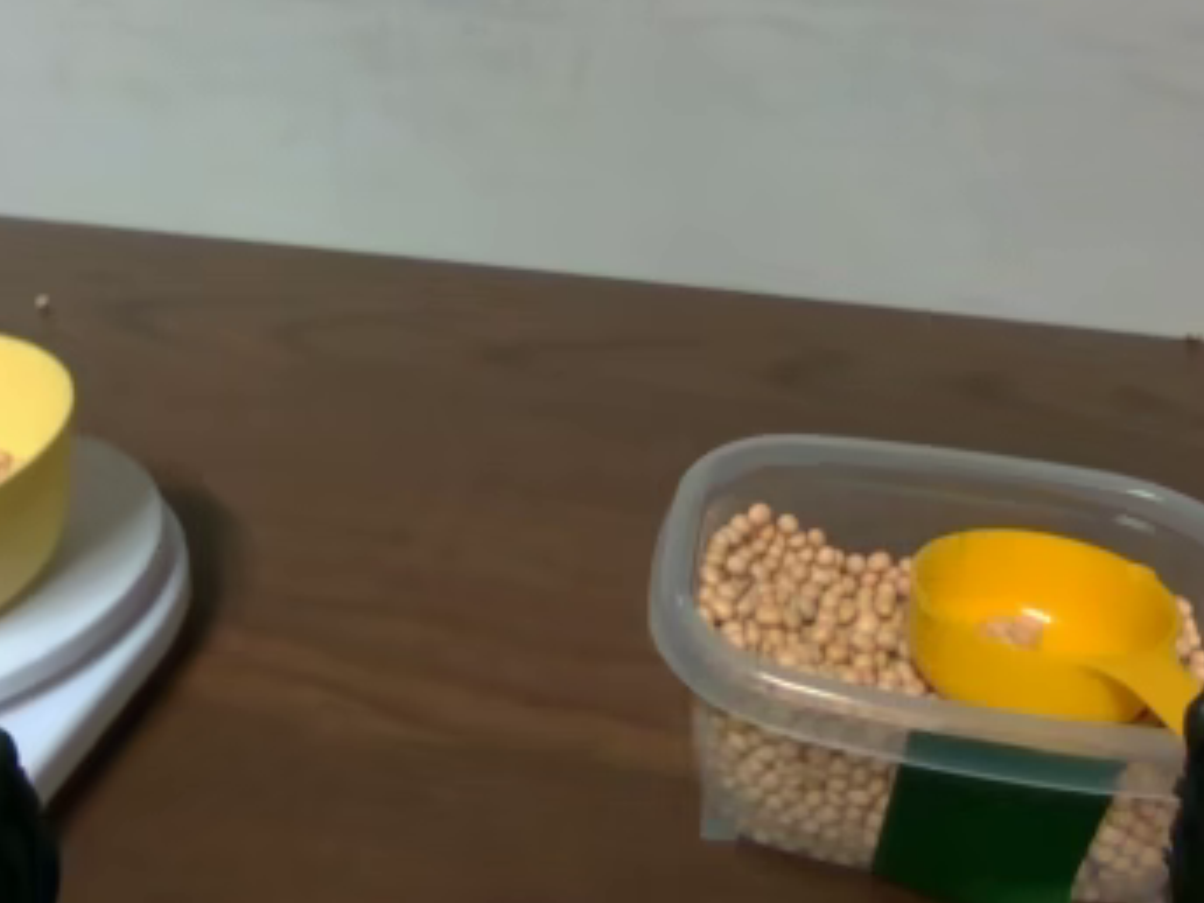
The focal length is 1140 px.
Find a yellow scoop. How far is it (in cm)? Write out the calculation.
Pixel: (1041, 631)
Opposite edges: (912, 608), (1173, 640)
Apparent size = sqrt((1173 - 912)**2 + (640 - 608)**2) = 263 px
Real size ~ 6.2 cm
Distance from the camera = focal length * real size / apparent size = 1140 * 6.2 / 263 = 26.9 cm
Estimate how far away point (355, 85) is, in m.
0.60
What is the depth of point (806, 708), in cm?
25.4
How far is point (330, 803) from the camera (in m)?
0.31
